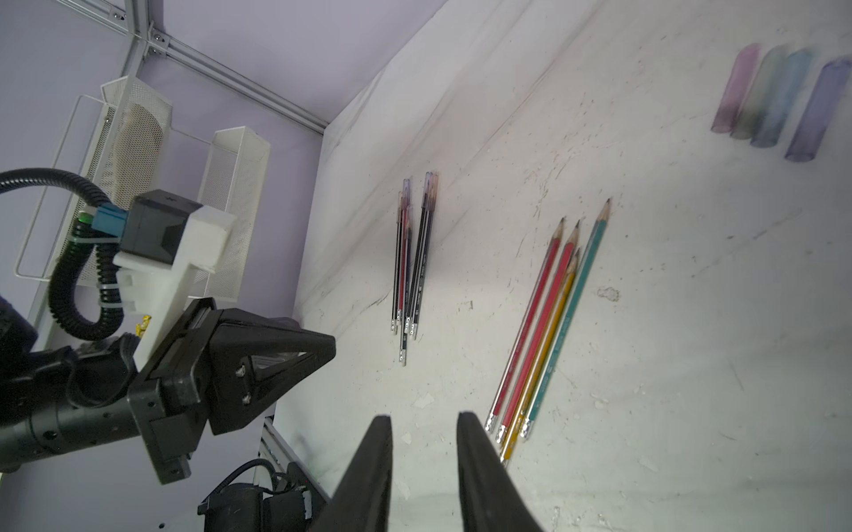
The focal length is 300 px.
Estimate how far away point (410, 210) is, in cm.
42.7
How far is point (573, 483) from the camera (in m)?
0.21
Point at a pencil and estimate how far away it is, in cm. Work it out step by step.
Pixel: (584, 268)
Opposite edges: (523, 436), (609, 199)
Apparent size = sqrt((609 - 523)^2 + (436 - 199)^2) = 252 px
Actual size ≈ 18.4 cm
Depth = focal length * actual size / apparent size = 300 * 18.4 / 252 = 21.9 cm
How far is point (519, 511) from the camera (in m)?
0.06
